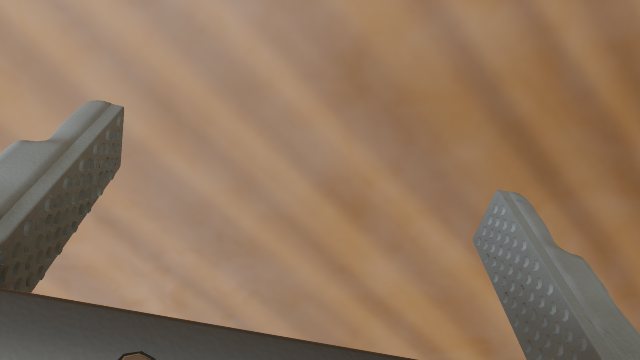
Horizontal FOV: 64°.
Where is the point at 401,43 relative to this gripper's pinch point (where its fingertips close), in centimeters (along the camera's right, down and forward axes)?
(5.1, -8.1, 15.3)

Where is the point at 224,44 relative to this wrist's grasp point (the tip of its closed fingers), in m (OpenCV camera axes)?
(-0.055, -0.081, 0.153)

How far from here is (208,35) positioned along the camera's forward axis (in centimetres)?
30.3

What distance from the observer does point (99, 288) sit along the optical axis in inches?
15.77

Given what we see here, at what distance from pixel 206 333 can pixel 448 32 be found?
0.28 m

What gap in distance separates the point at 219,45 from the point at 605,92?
0.24 metres

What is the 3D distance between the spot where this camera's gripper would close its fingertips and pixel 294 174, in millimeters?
198

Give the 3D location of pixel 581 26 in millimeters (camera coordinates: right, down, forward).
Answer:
(154, -91, 301)

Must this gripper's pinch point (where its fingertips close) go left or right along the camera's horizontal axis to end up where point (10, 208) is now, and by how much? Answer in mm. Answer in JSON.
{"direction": "left", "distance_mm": 54}

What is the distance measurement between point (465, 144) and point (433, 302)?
14.0 centimetres

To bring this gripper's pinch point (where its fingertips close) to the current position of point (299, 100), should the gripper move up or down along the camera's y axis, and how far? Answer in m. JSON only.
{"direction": "up", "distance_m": 0.050}

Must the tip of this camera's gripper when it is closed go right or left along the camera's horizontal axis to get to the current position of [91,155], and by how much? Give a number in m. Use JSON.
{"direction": "left", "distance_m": 0.052}

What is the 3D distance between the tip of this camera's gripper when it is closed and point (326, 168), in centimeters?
19.5

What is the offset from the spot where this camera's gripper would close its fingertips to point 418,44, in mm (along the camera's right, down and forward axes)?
(62, -81, 153)

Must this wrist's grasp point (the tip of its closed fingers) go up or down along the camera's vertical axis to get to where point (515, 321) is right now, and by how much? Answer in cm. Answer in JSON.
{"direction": "down", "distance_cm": 3.6}

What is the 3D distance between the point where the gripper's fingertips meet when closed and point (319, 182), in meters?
0.20

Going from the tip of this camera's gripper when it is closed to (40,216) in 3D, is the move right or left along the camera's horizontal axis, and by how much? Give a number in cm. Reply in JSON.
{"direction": "left", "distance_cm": 5.2}

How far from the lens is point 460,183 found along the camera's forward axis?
354mm

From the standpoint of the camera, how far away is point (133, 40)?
0.30 metres

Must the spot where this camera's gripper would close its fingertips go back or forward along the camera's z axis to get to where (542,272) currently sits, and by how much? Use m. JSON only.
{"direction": "back", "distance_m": 0.030}
